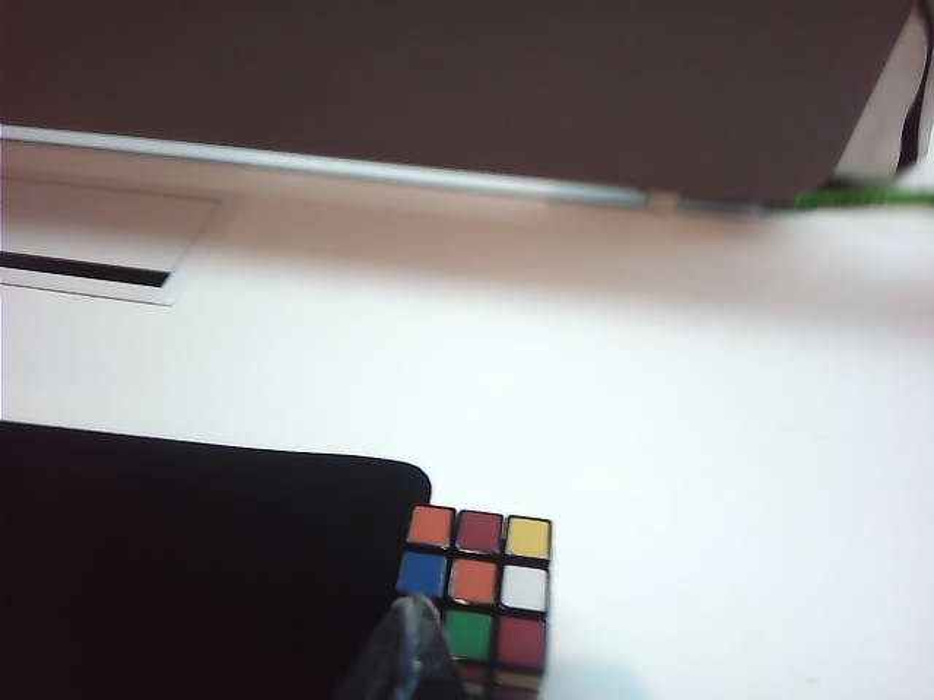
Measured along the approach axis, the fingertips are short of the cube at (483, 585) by 9.9cm.
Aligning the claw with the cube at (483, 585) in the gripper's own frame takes 1.0cm to the right and 11.9cm down.
